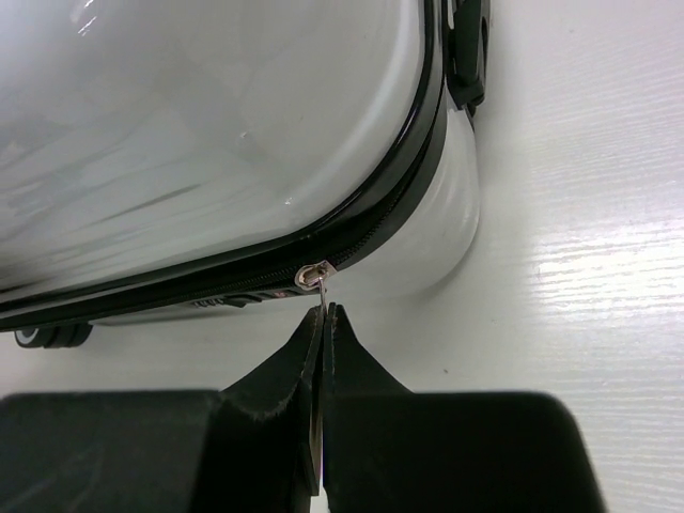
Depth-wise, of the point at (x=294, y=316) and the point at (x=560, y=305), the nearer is the point at (x=560, y=305).
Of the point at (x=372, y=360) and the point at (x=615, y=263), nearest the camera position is the point at (x=372, y=360).
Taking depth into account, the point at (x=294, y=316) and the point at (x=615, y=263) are 8 inches apart.
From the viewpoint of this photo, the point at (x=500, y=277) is 10 inches away.
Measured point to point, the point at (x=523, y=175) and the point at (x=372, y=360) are 8 inches apart.
